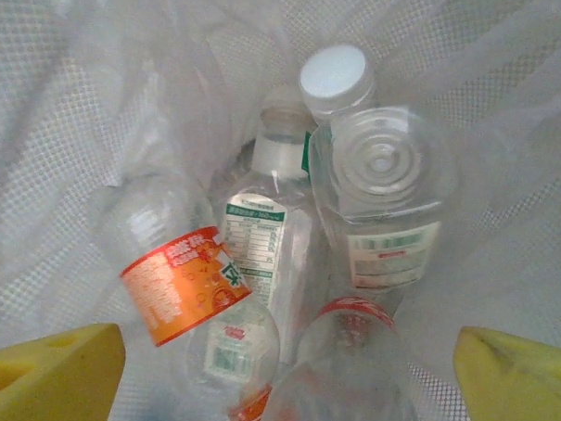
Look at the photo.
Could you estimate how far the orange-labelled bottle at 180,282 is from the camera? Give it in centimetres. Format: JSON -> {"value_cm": 16.7}
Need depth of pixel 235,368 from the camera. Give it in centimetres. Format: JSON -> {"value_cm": 20.0}
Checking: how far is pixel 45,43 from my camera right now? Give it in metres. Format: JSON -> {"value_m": 0.140}
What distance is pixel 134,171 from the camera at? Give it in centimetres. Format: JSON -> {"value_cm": 19.4}
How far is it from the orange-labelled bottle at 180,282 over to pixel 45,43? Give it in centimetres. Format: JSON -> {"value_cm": 11.1}
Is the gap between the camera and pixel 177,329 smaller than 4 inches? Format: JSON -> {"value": false}
